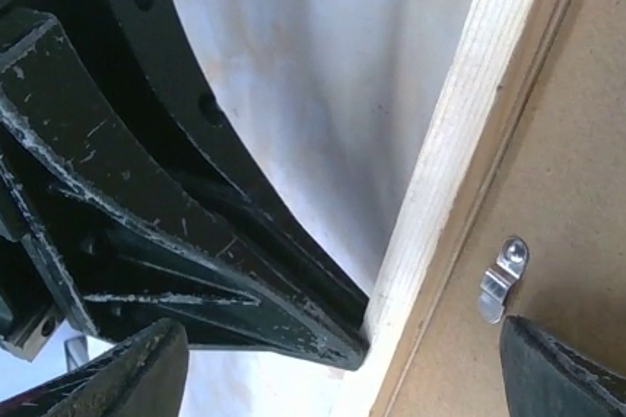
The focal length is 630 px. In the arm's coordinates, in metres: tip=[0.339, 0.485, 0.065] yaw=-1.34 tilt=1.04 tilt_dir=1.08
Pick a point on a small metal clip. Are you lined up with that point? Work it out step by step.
Small metal clip: pixel (499, 277)
Where the gripper would land if it went straight down: (432, 302)
Error right in the image ≈ 0.019 m
Error up in the image ≈ 0.011 m
Image right, in the arm's axes = (cos(yaw), sin(yaw)) = (cos(-1.34), sin(-1.34)) = (0.229, -0.973)
Image up, in the arm's axes = (-sin(yaw), cos(yaw)) = (0.973, 0.229)
Move = error right · image right + error up · image up = 0.019 · (0.229, -0.973) + 0.011 · (0.973, 0.229) = (0.015, -0.016) m
Goal = tip + move = (0.339, 0.485) + (0.015, -0.016) = (0.354, 0.469) m
Distance to move = √(0.015² + (-0.016)²) = 0.022 m
Lined up (within 0.02 m)? 0.022 ≥ 0.02, so no
